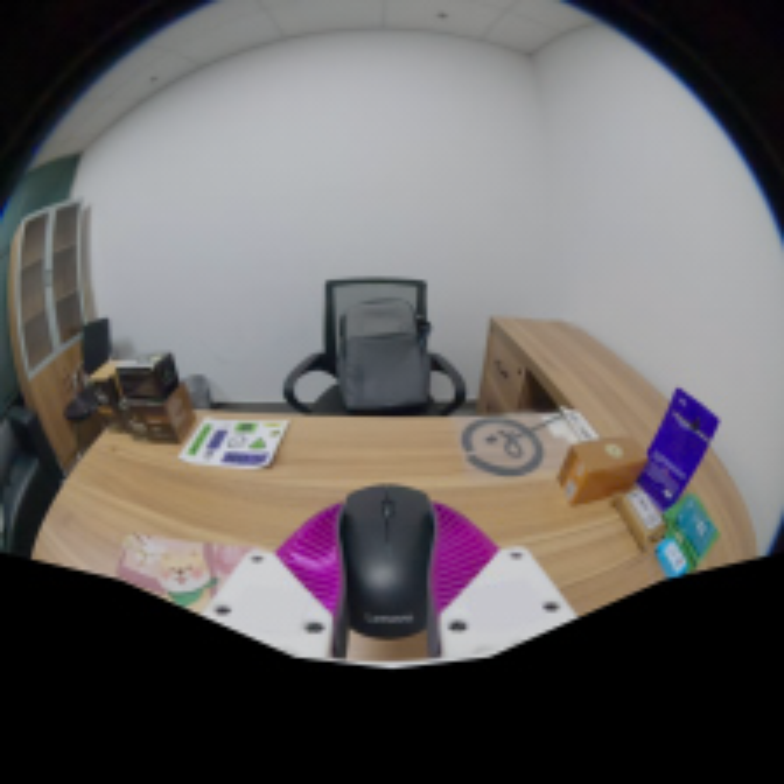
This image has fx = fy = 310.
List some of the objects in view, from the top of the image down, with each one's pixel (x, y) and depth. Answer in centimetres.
black office chair: [341, 295], 120.1 cm
gray backpack: [383, 362], 109.8 cm
black box: [152, 379], 42.3 cm
wooden cabinet: [509, 379], 108.0 cm
brown cardboard box: [173, 418], 47.3 cm
white sticker sheet: [215, 442], 51.2 cm
brown cardboard box: [593, 470], 36.1 cm

